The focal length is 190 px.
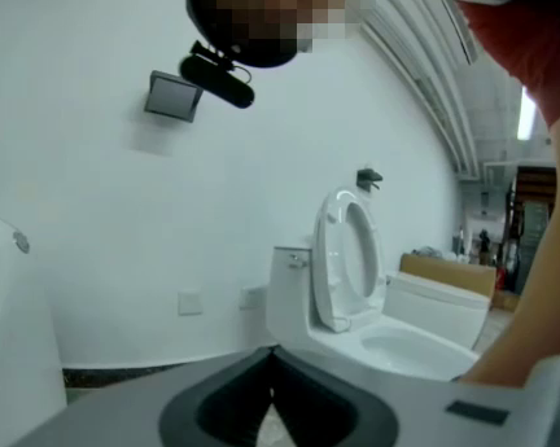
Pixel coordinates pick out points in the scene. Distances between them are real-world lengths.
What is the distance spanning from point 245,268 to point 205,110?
2.073 ft

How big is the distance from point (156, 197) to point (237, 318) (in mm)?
547

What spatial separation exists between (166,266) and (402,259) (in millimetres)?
1649

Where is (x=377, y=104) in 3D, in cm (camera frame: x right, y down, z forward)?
(74.7, -94.1, 137.1)

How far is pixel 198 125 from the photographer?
669 millimetres

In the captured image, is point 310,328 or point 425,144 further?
point 425,144

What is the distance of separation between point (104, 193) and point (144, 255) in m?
0.240

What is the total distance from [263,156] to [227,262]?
0.455 meters

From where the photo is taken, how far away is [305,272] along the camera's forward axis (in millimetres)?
521

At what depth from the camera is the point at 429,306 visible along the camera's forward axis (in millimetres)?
811

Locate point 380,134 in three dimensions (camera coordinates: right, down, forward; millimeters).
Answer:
(723, -669, 1332)

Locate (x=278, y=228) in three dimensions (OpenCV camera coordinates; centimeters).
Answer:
(-0.8, 2.1, 82.1)

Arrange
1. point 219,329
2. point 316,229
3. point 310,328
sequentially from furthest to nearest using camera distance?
point 219,329
point 316,229
point 310,328

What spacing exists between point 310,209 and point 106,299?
888mm

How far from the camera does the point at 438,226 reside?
2.028m

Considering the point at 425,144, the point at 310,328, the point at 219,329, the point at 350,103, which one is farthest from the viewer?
the point at 425,144

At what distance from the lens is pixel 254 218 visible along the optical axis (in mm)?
767

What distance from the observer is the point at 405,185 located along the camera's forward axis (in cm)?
148.7

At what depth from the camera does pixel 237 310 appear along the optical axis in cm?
71.1

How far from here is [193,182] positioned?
64.9 centimetres

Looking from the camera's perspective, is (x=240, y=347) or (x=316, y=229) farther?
(x=240, y=347)

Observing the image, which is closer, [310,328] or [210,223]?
[310,328]

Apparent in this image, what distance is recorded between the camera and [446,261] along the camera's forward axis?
3.967ft
